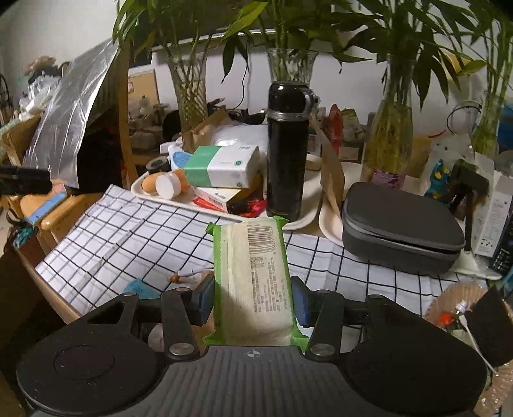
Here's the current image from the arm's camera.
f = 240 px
Question: First claim: the tall black flask is nearer the camera than the green-edged soft tissue pack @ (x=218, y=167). Second claim: the green-edged soft tissue pack is nearer the camera than the tall black flask. Which is true, the second claim or the first claim?
Answer: the first claim

Question: If pixels are streamed from the bottom row upward, does the tall black flask arrive after the green-edged soft tissue pack?
Answer: yes

